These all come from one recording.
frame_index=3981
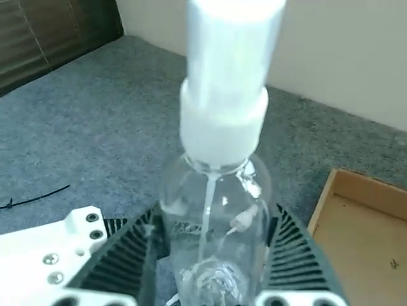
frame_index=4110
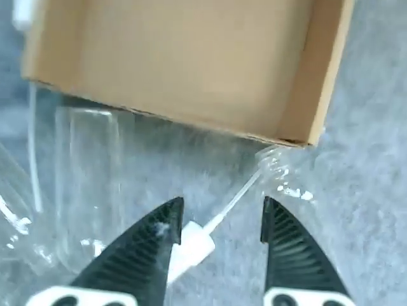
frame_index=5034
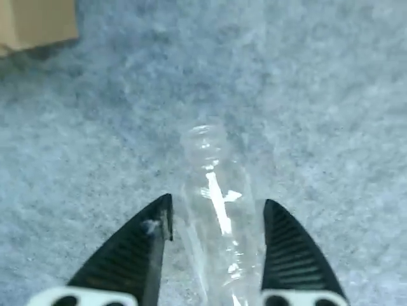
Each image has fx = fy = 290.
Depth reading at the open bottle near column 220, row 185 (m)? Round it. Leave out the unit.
0.13

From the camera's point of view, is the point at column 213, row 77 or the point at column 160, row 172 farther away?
point at column 160, row 172

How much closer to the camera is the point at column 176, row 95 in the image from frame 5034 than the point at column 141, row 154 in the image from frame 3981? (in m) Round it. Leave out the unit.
0.29

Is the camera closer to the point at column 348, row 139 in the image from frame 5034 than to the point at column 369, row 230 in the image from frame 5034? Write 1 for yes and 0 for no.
1

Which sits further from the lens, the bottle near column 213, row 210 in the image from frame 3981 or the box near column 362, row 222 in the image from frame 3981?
box

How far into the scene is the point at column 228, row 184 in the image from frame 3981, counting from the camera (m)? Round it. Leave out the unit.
0.10

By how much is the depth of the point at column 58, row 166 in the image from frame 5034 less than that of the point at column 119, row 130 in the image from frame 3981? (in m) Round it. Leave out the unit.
0.31

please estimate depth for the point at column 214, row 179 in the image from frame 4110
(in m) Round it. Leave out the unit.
0.19

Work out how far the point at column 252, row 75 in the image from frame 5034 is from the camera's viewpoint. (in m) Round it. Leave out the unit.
0.12

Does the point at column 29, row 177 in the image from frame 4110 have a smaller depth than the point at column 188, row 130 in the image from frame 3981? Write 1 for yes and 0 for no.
0

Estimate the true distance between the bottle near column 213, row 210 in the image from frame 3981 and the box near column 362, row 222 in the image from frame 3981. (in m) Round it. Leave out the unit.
0.27

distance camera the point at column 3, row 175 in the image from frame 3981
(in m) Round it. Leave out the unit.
0.41

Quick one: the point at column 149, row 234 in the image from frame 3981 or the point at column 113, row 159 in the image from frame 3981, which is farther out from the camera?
point at column 113, row 159 in the image from frame 3981

